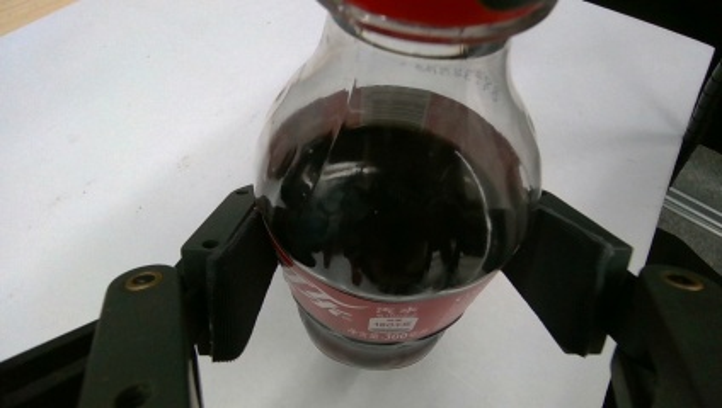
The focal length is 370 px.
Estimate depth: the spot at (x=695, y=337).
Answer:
5cm.
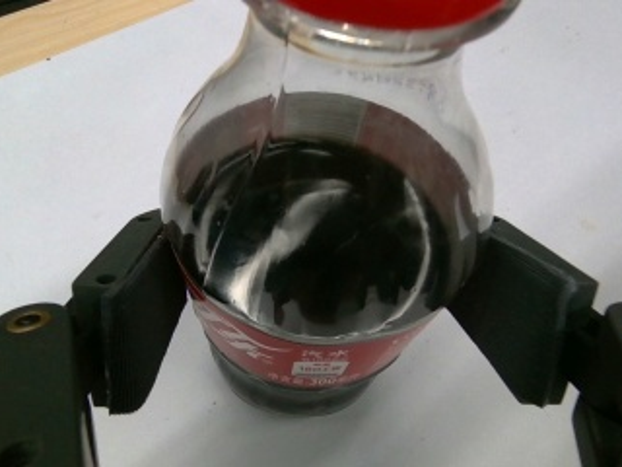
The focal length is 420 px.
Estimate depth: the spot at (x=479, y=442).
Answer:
15cm.
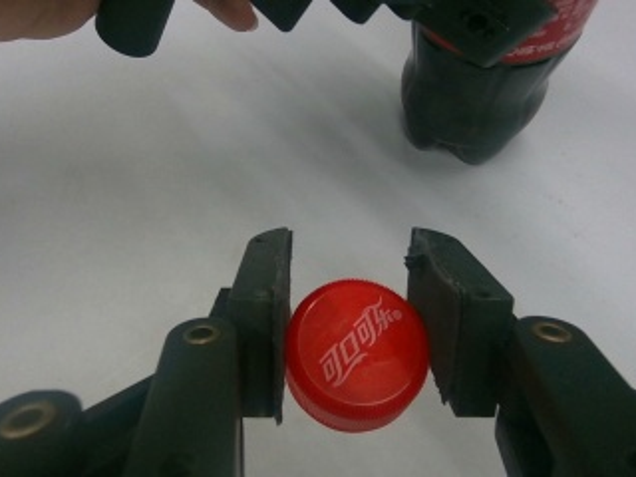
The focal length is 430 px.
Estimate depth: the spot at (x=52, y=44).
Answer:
26cm.
